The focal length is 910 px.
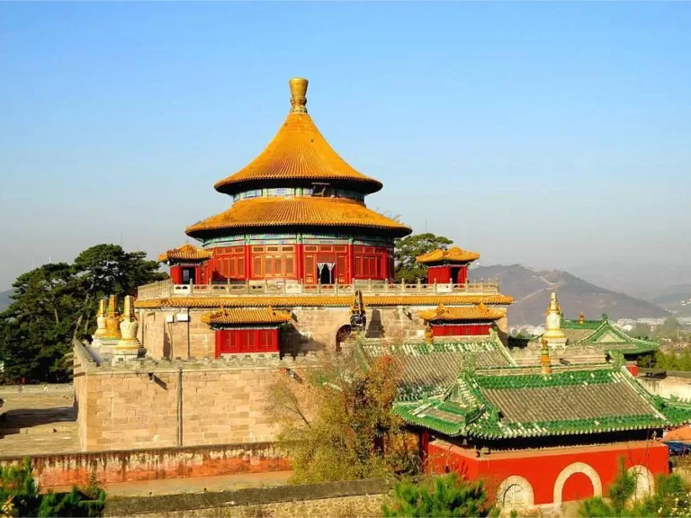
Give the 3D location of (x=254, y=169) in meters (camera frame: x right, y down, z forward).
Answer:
(-4.09, -4.01, 41.07)

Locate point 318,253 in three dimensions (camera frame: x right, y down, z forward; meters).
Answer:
(-1.11, -0.24, 38.28)

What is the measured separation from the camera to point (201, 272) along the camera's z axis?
3588 cm

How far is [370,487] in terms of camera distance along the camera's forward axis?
18572 millimetres

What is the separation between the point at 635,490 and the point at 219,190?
2714 centimetres

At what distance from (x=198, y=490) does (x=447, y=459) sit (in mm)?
7336

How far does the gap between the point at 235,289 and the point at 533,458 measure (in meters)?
18.0

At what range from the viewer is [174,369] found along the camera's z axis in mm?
28041

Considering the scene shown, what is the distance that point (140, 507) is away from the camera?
56.6 ft

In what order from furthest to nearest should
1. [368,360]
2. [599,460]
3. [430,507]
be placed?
1. [368,360]
2. [599,460]
3. [430,507]

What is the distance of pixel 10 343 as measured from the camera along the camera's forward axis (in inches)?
2069

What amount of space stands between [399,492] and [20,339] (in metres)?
42.2

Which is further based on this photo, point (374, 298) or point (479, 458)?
point (374, 298)

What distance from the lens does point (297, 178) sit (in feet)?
130

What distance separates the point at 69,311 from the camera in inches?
2195

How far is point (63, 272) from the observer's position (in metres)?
56.5

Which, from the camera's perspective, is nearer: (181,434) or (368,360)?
(368,360)

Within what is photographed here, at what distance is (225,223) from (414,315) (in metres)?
8.90

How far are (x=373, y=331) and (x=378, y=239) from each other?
5554 millimetres

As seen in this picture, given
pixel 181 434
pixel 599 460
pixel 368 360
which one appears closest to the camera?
pixel 599 460

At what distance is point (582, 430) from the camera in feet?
60.7

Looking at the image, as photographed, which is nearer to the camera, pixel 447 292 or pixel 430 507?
pixel 430 507

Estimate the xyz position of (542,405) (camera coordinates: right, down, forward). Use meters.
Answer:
(4.14, 3.07, 19.07)
